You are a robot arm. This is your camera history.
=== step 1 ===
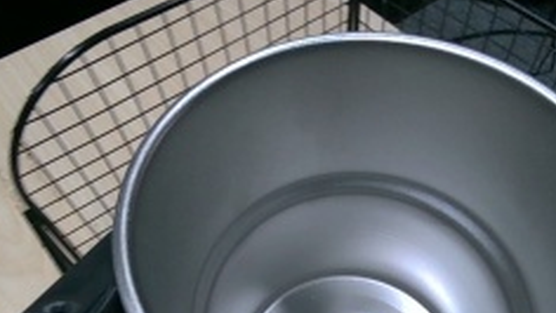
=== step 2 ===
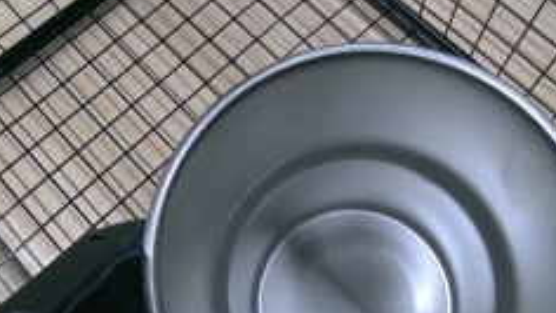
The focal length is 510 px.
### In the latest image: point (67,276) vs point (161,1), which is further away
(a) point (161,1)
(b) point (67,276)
a

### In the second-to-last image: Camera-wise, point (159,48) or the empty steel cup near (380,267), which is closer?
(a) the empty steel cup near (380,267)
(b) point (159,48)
a

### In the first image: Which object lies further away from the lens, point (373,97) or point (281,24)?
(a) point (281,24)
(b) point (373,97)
a

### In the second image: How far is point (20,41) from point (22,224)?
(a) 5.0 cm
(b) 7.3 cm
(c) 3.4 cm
b

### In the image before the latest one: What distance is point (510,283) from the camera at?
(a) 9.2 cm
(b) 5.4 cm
a

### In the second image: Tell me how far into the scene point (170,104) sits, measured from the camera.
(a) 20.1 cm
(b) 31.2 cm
a

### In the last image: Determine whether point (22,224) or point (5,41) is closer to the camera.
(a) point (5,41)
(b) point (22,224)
b

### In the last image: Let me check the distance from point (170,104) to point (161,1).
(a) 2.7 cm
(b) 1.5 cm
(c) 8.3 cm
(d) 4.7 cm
d

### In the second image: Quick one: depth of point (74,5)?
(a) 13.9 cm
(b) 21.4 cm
b

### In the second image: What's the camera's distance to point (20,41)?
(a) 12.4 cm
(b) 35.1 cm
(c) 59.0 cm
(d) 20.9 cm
d

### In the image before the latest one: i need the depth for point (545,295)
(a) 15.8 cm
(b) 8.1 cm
b

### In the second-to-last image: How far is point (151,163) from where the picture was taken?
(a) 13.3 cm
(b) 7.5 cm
b

